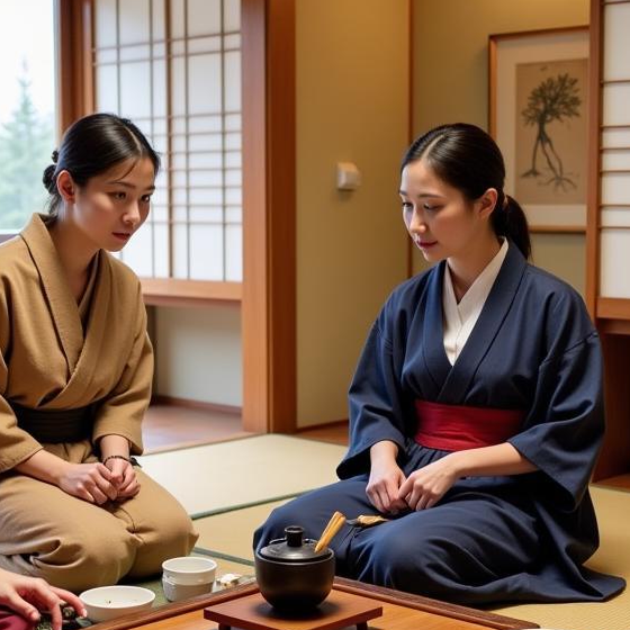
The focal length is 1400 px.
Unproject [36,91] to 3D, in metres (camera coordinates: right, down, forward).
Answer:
(-1.42, -1.14, 7.16)

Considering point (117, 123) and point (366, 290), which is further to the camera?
point (366, 290)

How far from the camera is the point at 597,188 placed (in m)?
5.10

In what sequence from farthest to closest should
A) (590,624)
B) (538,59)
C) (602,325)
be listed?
(538,59) → (602,325) → (590,624)

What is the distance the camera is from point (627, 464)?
5.38m

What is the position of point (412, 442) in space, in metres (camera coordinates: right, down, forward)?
(0.26, 0.35, 3.84)

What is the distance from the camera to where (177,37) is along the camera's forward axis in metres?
6.74

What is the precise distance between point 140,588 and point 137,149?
1.14 m

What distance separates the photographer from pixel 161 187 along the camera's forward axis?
6.93 metres

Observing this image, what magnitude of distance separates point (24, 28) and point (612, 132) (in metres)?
3.27

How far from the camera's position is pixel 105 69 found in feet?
23.4

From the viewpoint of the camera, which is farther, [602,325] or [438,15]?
[438,15]

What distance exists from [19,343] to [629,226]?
240 centimetres

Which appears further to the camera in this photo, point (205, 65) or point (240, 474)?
point (205, 65)

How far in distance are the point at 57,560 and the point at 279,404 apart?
114 inches

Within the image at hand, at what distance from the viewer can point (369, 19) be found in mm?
6661

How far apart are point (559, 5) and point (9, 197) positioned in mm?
2931

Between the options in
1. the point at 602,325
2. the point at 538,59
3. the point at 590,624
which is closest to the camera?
the point at 590,624

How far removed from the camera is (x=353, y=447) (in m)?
3.82

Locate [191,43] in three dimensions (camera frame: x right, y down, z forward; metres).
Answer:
(-0.58, -1.28, 6.69)

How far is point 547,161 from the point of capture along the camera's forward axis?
6305 mm

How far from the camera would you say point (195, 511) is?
4.58m

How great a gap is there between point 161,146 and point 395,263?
1.28 metres
